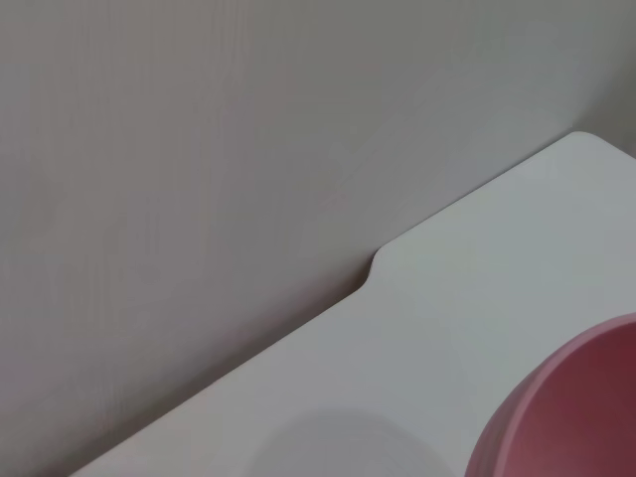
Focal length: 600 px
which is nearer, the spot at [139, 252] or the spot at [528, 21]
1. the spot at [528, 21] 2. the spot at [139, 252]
2. the spot at [139, 252]
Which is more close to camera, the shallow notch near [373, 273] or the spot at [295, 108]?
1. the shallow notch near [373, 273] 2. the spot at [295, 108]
2. the spot at [295, 108]
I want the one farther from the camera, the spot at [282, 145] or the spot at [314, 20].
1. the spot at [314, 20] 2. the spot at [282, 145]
2. the spot at [282, 145]
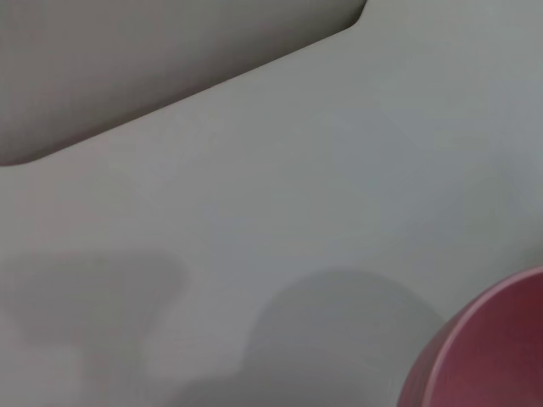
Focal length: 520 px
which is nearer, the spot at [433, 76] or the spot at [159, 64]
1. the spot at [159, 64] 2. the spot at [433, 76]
1. the spot at [159, 64]
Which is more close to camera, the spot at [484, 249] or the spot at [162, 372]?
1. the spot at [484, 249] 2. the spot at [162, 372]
2. the spot at [162, 372]
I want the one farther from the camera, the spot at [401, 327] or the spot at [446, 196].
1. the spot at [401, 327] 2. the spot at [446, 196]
2. the spot at [446, 196]
